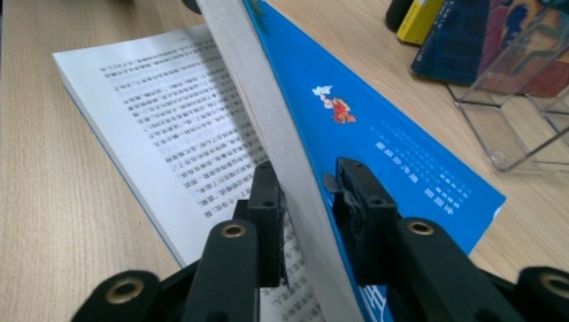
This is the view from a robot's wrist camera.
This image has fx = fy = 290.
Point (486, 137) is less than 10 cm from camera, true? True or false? False.
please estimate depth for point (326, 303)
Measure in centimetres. Estimated at 9.7 cm.
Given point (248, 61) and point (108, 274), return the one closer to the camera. Point (248, 61), I think.
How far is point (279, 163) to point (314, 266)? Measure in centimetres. Around 3.7 cm, point to point.
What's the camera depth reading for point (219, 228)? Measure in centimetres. It's 7.0 cm away.
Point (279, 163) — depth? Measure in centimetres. Approximately 9.7 cm.
